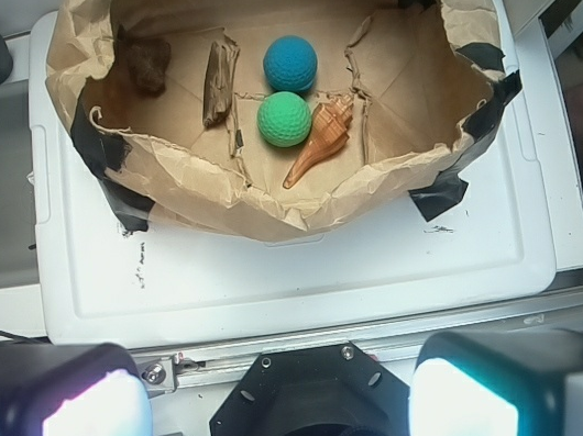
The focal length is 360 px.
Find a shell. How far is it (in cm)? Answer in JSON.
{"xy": [323, 141], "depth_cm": 26.7}
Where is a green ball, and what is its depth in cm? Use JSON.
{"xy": [283, 119], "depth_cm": 25.5}
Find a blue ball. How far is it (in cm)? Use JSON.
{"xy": [290, 64], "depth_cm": 25.9}
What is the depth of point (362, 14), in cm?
28.9
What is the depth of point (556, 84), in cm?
27.9
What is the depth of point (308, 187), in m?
0.281
